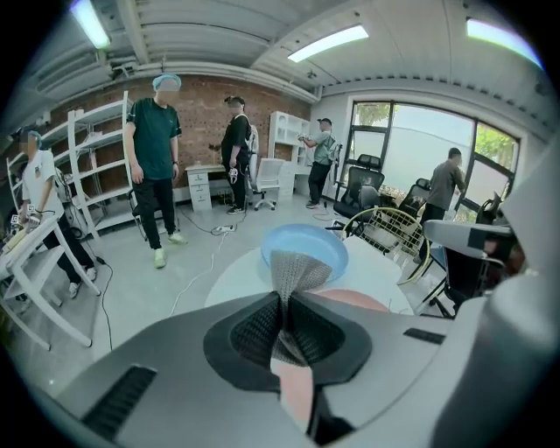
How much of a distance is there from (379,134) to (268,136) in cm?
234.3

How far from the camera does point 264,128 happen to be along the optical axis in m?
2.427

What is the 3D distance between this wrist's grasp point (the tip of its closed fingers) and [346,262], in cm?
27.6

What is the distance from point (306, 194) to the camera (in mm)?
3250

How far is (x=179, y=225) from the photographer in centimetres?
159.5

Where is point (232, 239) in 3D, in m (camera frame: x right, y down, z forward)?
(-0.575, 0.147, 1.475)

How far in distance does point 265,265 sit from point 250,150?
1773 mm

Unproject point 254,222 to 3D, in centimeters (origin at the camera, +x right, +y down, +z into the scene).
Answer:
(-39.4, -5.7, 185.3)

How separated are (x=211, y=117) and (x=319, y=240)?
110.18 inches

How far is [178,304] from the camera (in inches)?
29.39

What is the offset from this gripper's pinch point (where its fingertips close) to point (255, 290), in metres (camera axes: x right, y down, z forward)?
(-0.068, 0.091, 0.167)

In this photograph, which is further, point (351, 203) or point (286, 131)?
point (286, 131)

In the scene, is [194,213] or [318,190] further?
[318,190]

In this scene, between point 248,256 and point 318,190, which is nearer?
point 248,256

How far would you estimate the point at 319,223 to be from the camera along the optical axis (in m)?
2.008

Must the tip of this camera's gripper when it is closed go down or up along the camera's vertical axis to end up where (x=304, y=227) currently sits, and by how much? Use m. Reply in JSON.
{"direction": "up", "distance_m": 0.052}

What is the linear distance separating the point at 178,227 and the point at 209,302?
1780 mm

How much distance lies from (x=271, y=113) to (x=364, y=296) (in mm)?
3353

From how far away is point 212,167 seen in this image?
188.5cm

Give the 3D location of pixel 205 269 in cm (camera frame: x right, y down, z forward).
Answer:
(-68.8, 38.9, 106.0)

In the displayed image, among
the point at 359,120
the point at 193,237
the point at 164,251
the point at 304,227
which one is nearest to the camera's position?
the point at 304,227

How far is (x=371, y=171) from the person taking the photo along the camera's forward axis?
1530 millimetres

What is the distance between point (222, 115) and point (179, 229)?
7.008 feet

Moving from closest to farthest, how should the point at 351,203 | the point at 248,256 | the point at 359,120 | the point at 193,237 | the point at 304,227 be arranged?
the point at 248,256
the point at 304,227
the point at 193,237
the point at 351,203
the point at 359,120

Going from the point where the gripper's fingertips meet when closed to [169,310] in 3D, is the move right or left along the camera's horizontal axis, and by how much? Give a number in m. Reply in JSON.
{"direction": "left", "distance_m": 0.819}

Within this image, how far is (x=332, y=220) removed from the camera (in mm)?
2132

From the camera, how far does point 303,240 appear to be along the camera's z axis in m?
0.435
